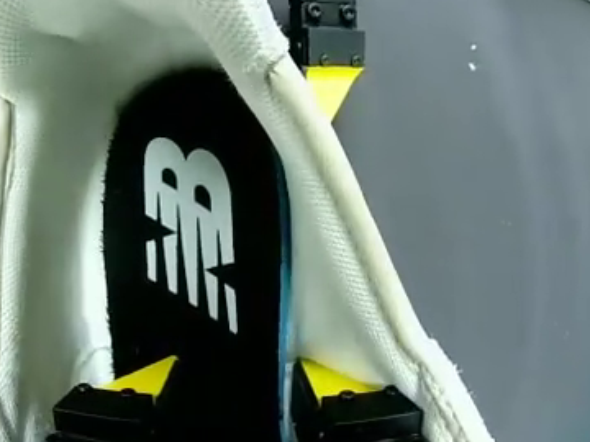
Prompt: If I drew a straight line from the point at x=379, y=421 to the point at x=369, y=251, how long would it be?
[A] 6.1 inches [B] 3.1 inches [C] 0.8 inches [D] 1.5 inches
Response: [D] 1.5 inches

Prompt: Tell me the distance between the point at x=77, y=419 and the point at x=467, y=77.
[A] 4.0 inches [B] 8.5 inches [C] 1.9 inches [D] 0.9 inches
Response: [B] 8.5 inches

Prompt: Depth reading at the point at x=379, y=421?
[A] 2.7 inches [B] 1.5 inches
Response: [A] 2.7 inches

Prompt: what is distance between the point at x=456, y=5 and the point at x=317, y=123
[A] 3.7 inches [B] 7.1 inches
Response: [B] 7.1 inches

